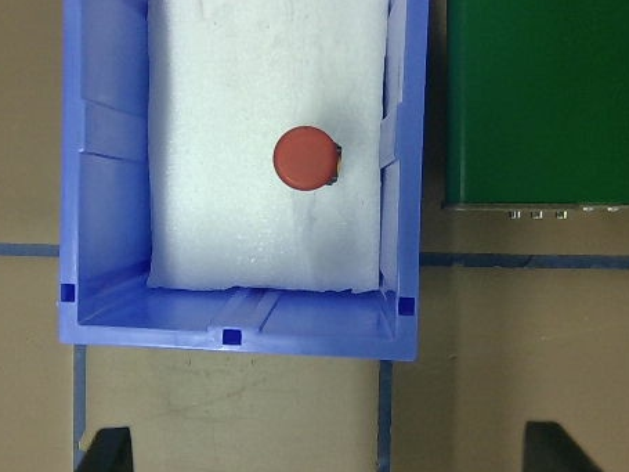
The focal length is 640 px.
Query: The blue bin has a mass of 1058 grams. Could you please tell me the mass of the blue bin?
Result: The blue bin has a mass of 1058 grams.
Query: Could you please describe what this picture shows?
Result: A blue plastic bin lined with white foam holds a round red object, with a green box-like object to its right, all on a brown surface marked with blue tape.
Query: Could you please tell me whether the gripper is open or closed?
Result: The gripper appears to be open, with its two dark fingertips far apart at the bottom corners.
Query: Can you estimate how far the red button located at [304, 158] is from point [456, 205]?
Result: That's roughly 10.7cm.
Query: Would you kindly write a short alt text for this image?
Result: Overhead view of a round red object on white foam inside a blue bin.
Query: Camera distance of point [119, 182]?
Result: Roughly 41.0cm.
